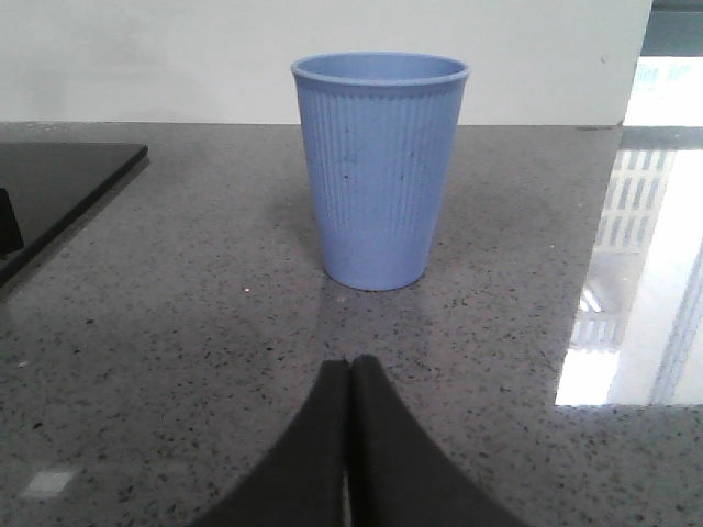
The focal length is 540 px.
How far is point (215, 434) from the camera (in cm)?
19.5
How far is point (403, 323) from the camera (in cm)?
25.5
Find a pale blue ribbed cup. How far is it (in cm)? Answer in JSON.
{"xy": [378, 165], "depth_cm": 23.8}
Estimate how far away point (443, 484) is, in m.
0.069
